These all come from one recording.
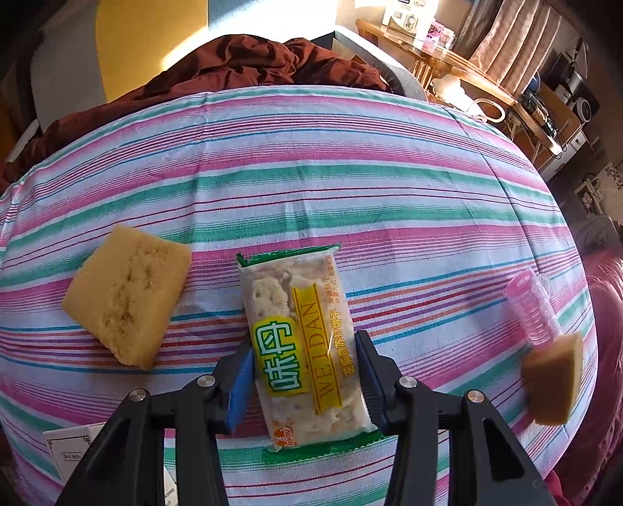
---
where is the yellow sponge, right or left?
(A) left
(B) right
A
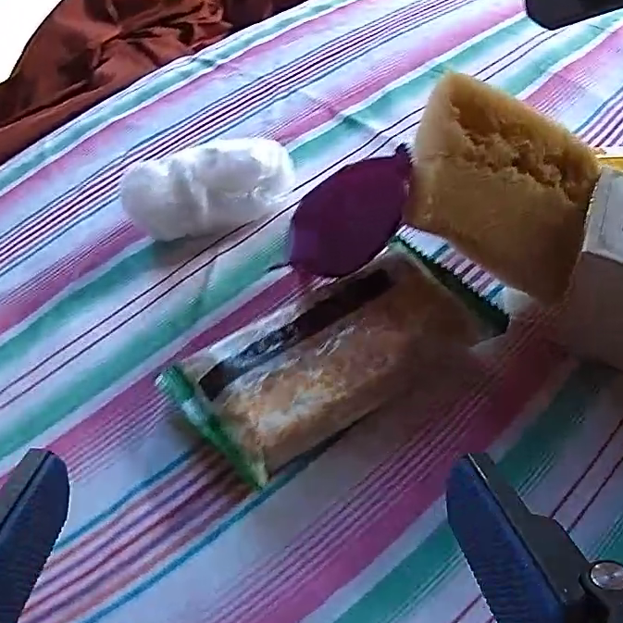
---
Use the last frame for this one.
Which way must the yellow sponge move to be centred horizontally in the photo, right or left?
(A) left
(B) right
A
